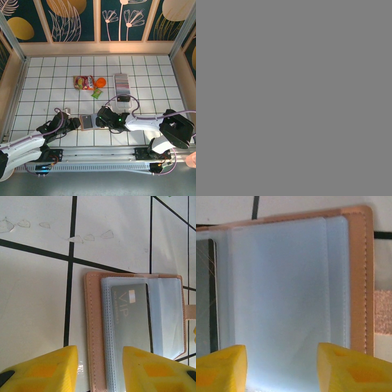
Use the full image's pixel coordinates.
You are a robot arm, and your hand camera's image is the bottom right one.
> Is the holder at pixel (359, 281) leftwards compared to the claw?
no
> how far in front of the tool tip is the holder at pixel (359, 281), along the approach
24 mm
